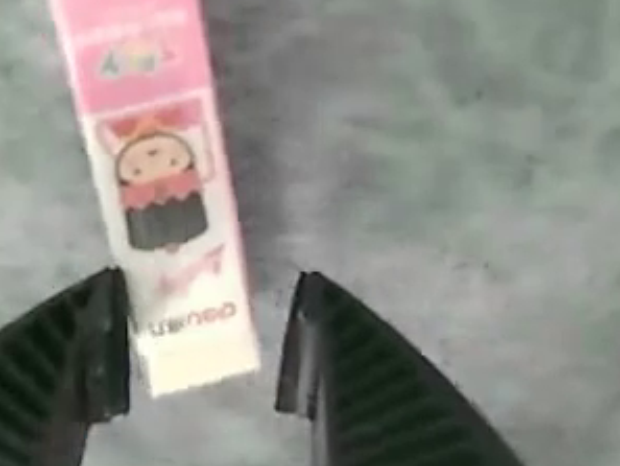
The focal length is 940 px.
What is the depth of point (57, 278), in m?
0.14
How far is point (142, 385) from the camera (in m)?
0.15
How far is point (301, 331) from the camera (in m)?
0.12
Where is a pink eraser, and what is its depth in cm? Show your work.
Pixel: (126, 3)
Edges: (92, 171), (223, 145)
Apparent span = sqrt((223 - 92)**2 + (171 - 145)**2) = 134 px
True span ~ 1.6 cm
Distance = focal length * true span / apparent span = 940 * 1.6 / 134 = 11.2 cm
